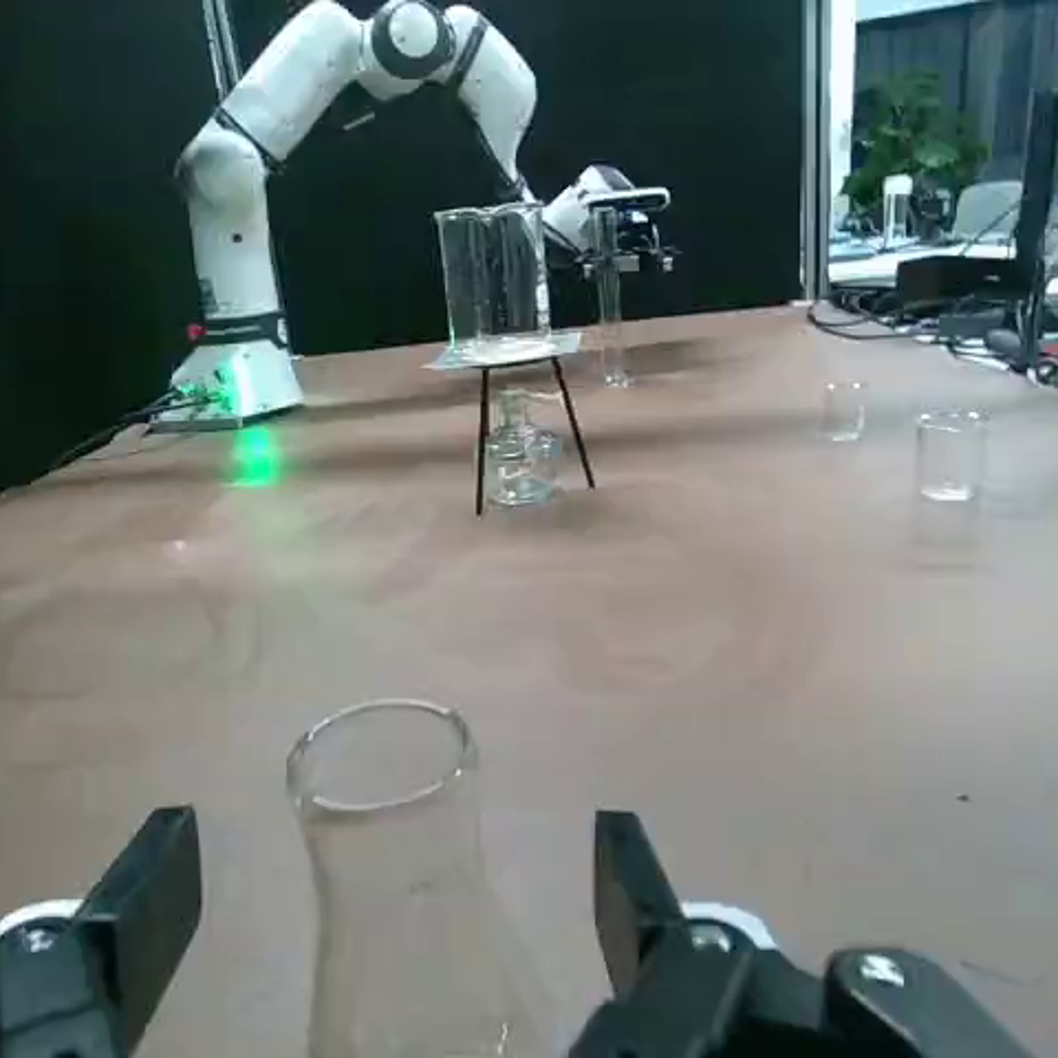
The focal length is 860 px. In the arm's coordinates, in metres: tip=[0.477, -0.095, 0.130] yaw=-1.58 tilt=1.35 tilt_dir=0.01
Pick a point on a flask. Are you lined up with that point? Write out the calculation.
Flask: pixel (386, 882)
Going straight down, the gripper lands: below the image
Gap right in the image ≈ -0.008 m
Gap up in the image ≈ 0.020 m
Image right, in the arm's axes = (cos(yaw), sin(yaw)) = (cos(-1.58), sin(-1.58)) = (-0.009, -1.000)
Image up, in the arm's axes = (-sin(yaw), cos(yaw)) = (1.000, -0.009)
Move = gap right × image right + gap up × image up = -0.008 × (-0.009, -1.000) + 0.020 × (1.000, -0.009) = (0.020, 0.008) m
Goal = tip + move = (0.477, -0.095) + (0.020, 0.008) = (0.497, -0.087) m
Length of the move = √(0.020² + 0.008²) = 0.022 m
Lined up (within 0.02 m)? 0.022 ≥ 0.02, so no
